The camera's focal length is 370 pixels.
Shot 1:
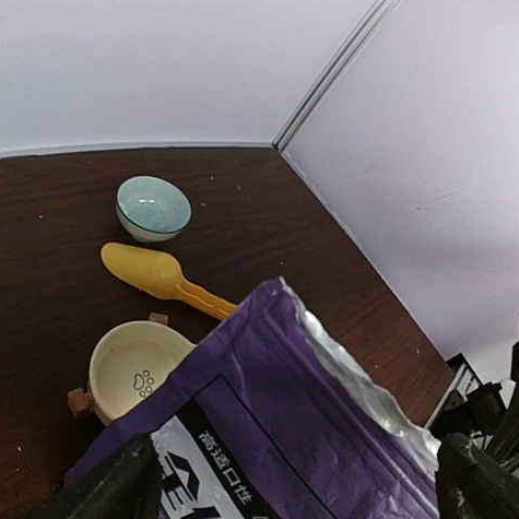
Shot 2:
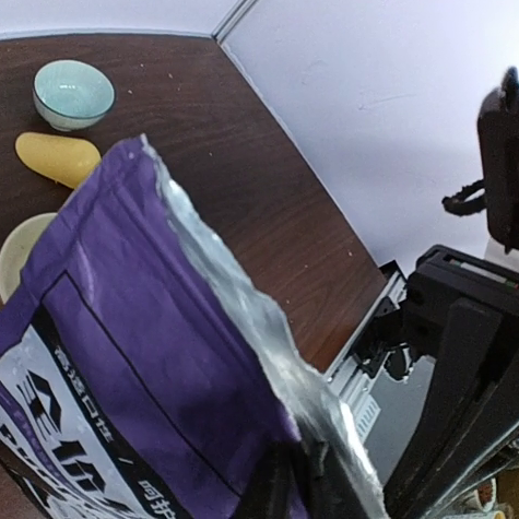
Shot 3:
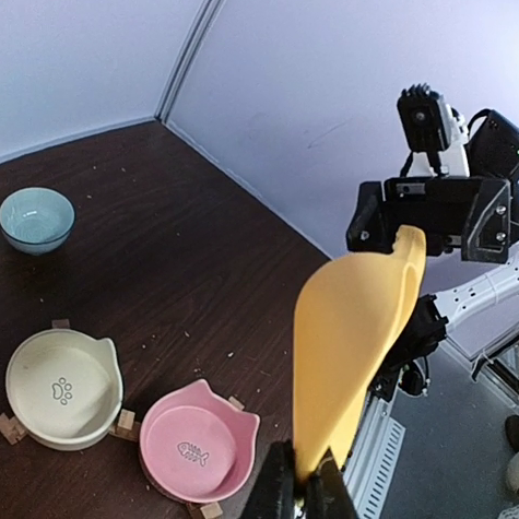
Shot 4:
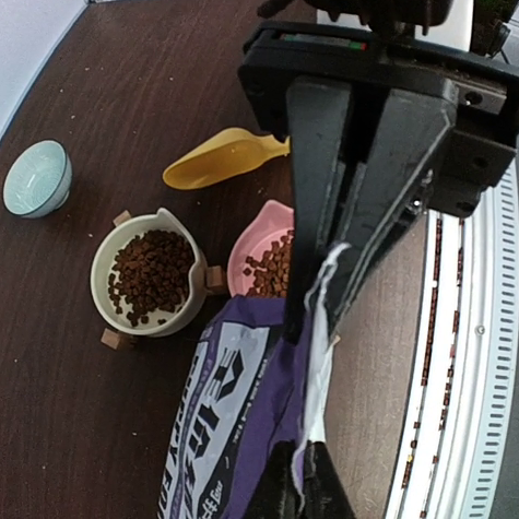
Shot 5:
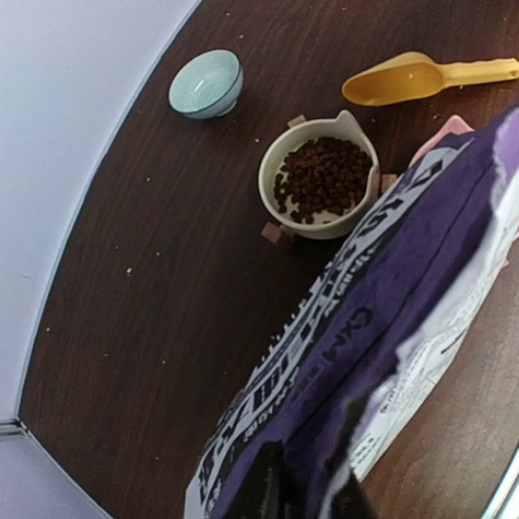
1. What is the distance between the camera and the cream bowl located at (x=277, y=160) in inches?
15.7
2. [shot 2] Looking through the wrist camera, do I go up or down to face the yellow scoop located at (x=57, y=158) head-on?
up
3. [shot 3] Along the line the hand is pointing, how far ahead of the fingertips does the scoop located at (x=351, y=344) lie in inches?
1.0
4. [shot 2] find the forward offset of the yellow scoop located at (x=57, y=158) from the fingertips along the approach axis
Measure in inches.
12.0
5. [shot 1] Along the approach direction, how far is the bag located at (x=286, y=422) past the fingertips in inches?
1.0
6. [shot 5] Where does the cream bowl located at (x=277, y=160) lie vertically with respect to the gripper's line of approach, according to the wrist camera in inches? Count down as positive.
-1.3
